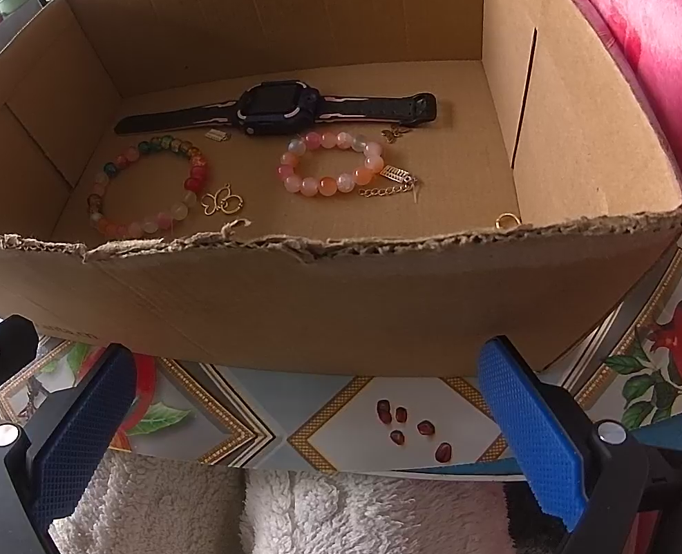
Judging by depth only, is the black watch seen at (276, 108) nearer to the viewer than the white fluffy cloth seen at (309, 553)? Return a boolean. Answer: False
Of the two, point (216, 278) and point (452, 495), which one is farther back? Answer: Point (452, 495).
Which object, point (366, 395) or point (646, 246), has more distance to the camera? Answer: Point (366, 395).
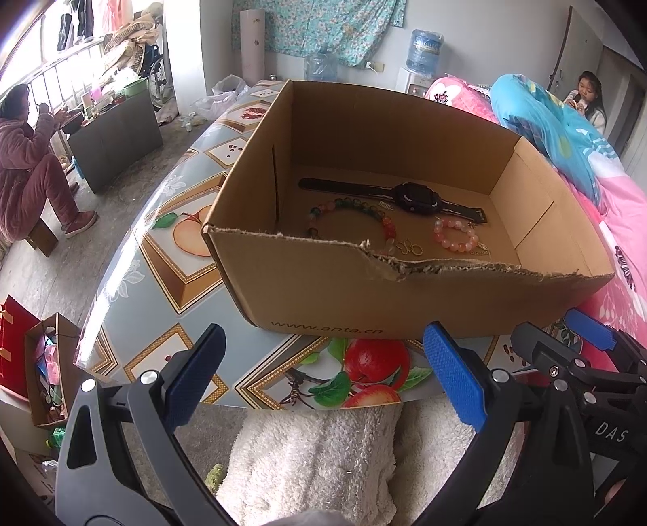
Judging by depth only, is the counter seen at (161, 251) nearer to the viewer than point (335, 352)? Return a boolean. Answer: False
Of the two, point (347, 247) and point (173, 335), which one is farther back? Answer: Point (173, 335).
Which object, point (389, 98) or point (419, 295), has more distance to the camera? Answer: Point (389, 98).
